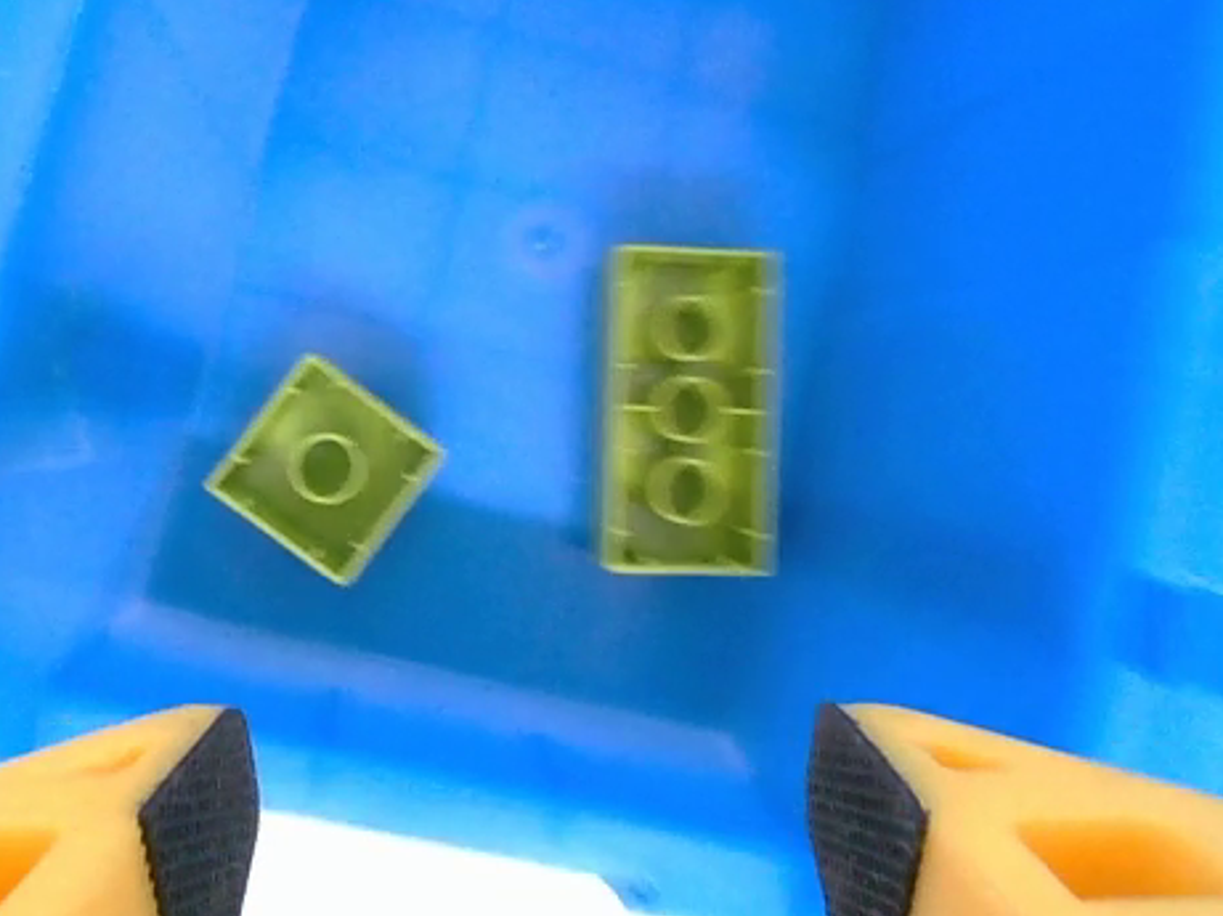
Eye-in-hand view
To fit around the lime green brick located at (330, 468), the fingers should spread 3.2 centimetres.
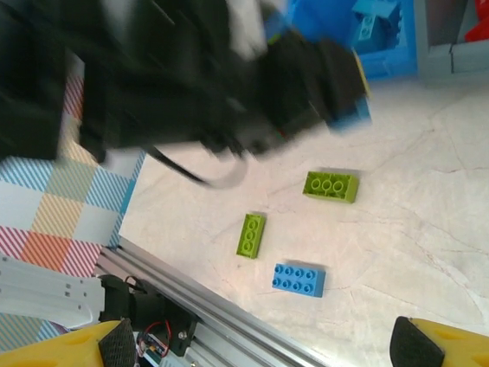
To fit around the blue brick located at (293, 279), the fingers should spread 3.1 centimetres.
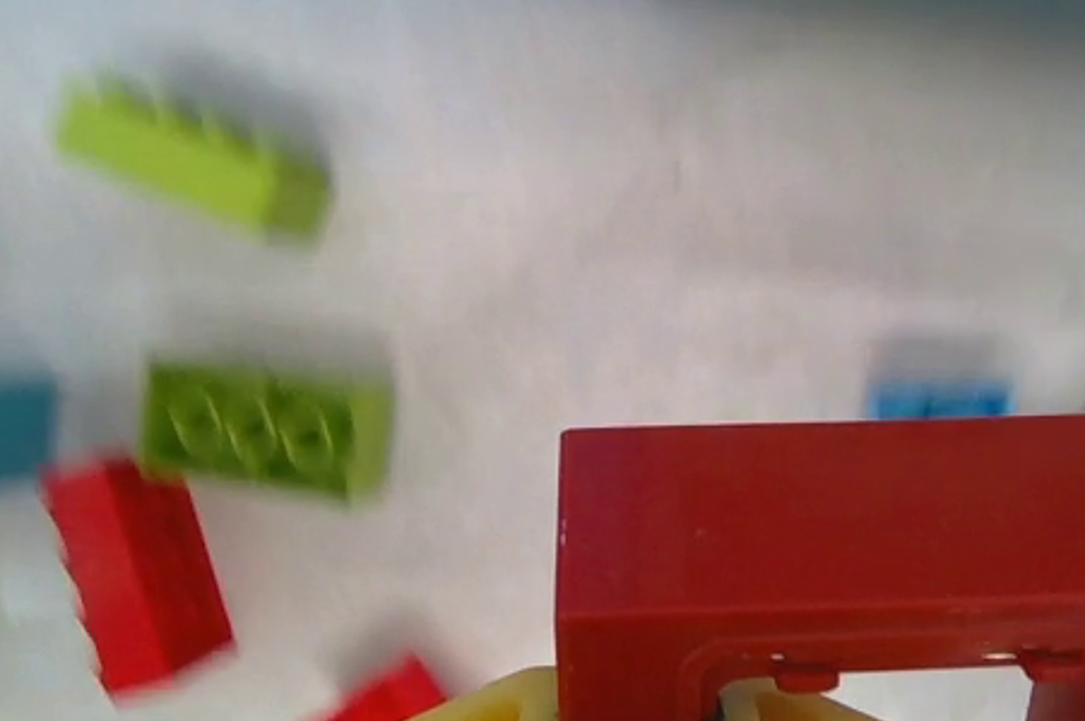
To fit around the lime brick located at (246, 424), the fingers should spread 2.8 centimetres.
